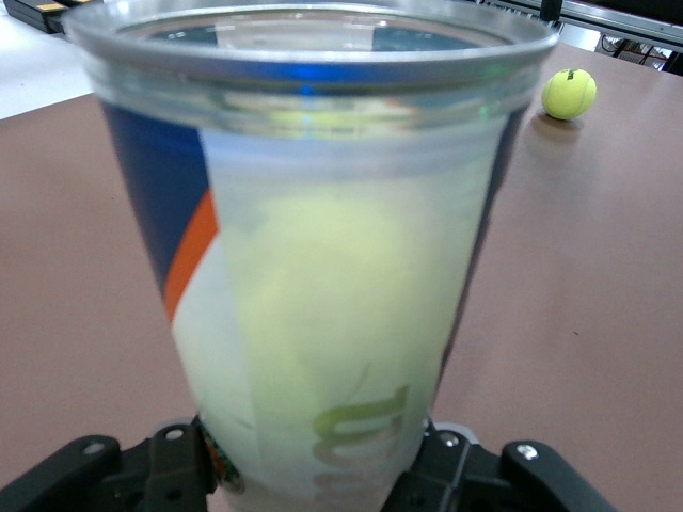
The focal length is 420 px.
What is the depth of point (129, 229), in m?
0.32
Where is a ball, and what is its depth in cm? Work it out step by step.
Position in the image: (570, 91)
Opposite edges: (552, 77), (585, 110)
Size in the image = sqrt((585 - 552)^2 + (110 - 77)^2) = 47 px
Real size: about 6.4 cm
Distance = focal length * real size / size in the image = 420 * 6.4 / 47 = 57.2 cm
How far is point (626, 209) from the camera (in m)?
0.44
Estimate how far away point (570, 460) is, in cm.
23.5
